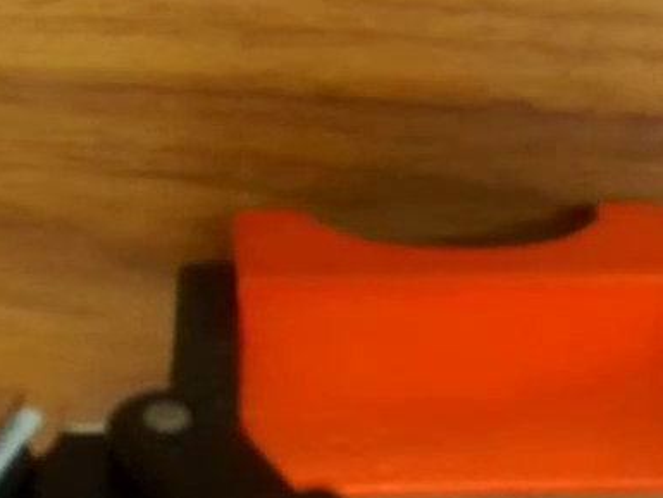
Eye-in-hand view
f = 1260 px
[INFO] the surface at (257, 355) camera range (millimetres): 152
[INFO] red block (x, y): (488, 376)
